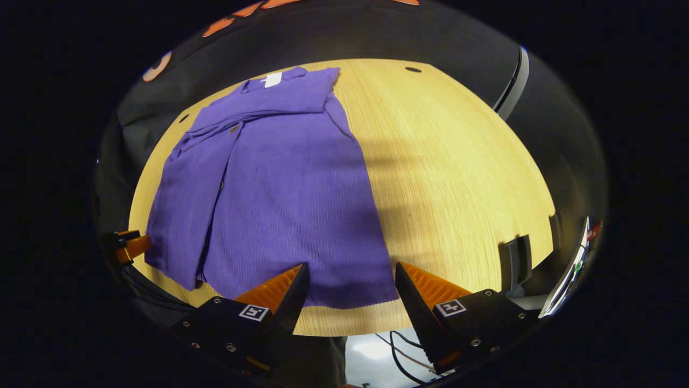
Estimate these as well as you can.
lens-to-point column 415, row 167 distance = 20.2 centimetres.
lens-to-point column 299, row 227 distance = 16.7 centimetres.
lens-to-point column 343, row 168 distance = 19.7 centimetres.
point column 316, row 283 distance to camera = 14.3 centimetres.
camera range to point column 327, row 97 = 26.1 centimetres.
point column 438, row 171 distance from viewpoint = 19.9 centimetres.
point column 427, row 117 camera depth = 24.8 centimetres.
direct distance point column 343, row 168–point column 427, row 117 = 19.4 centimetres.
